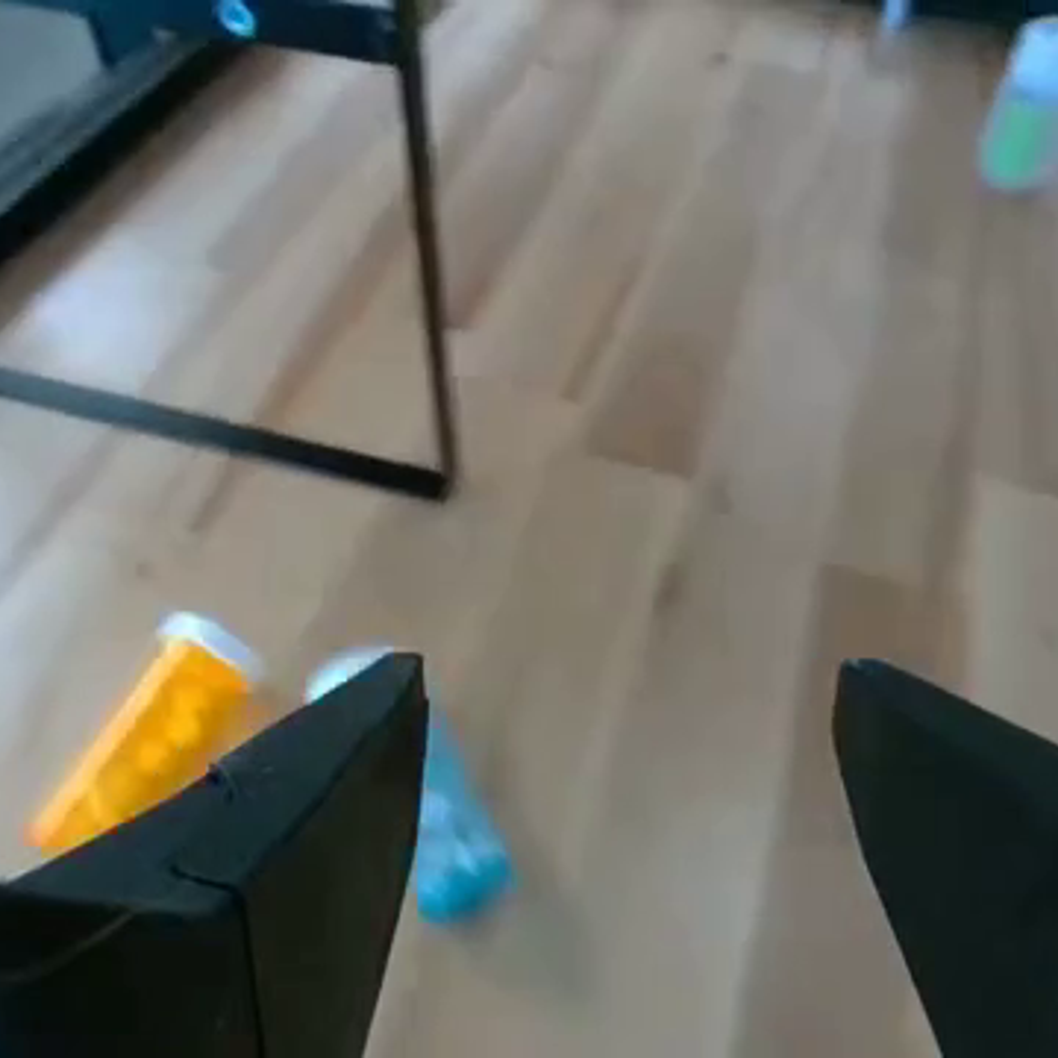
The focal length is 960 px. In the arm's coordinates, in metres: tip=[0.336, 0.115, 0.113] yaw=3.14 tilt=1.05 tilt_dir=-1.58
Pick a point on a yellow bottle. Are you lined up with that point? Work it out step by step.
Yellow bottle: pixel (189, 715)
Spot straight below the gripper: (605, 996)
Gap right in the picture ≈ -0.101 m
Gap up in the picture ≈ 0.060 m
Picture right, in the arm's axes = (cos(yaw), sin(yaw)) = (cos(3.14), sin(3.14)) = (-1.000, 0.002)
Picture up, in the arm's axes = (-sin(yaw), cos(yaw)) = (-0.002, -1.000)
Move = gap right × picture right + gap up × picture up = -0.101 × (-1.000, 0.002) + 0.060 × (-0.002, -1.000) = (0.101, -0.060) m
Target = tip + move = (0.336, 0.115) + (0.101, -0.060) = (0.437, 0.055) m
Length of the move = √(0.101² + (-0.060)²) = 0.117 m
Lined up (within 0.02 m)? 0.117 ≥ 0.02, so no
